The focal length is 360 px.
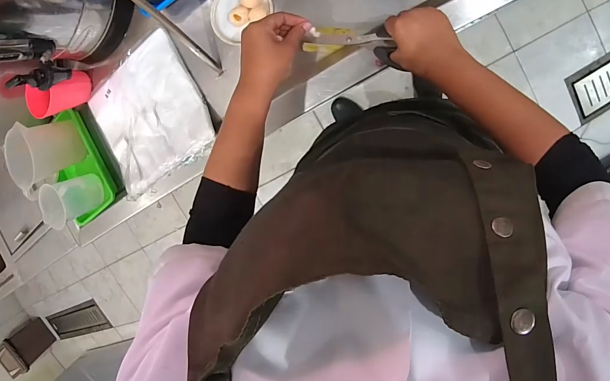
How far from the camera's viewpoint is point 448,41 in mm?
362

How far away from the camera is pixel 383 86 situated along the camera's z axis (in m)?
1.292

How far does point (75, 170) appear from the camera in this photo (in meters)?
0.709

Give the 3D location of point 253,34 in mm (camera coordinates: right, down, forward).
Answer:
(-62, -181, 395)

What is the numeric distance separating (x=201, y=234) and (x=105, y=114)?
15.23 inches

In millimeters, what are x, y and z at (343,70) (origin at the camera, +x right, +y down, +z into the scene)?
(54, -169, 490)

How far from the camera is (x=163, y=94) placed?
1.923 ft

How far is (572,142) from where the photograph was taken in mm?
302

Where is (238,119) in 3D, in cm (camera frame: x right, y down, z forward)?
(-7.6, -7.9, 40.0)

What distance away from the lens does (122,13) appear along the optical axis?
0.558 metres

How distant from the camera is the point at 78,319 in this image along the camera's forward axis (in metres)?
2.349

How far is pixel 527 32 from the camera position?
1.071m

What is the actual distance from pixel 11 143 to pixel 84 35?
0.844 ft

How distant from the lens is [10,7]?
391 millimetres

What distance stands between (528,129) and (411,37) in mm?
167
